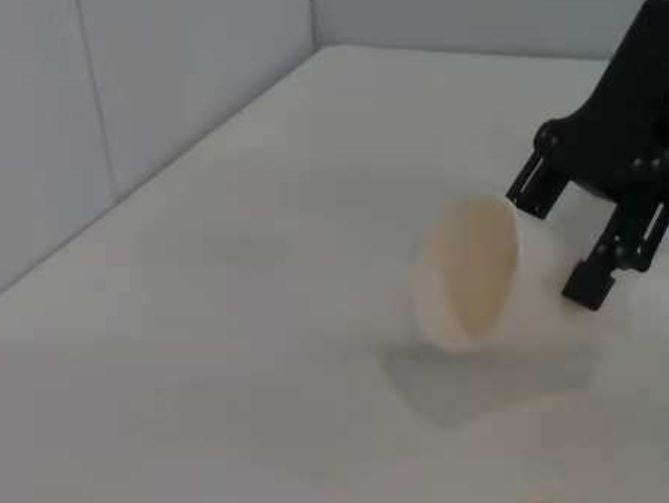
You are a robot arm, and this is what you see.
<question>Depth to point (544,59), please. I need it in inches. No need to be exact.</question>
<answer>36in</answer>
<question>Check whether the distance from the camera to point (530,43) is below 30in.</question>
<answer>no</answer>
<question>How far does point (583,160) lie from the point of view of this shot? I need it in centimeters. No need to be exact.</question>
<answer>44cm</answer>
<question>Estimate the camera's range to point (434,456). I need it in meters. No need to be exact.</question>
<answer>0.43m</answer>
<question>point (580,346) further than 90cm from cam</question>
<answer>no</answer>
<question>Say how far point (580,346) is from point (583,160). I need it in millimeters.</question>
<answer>112mm</answer>
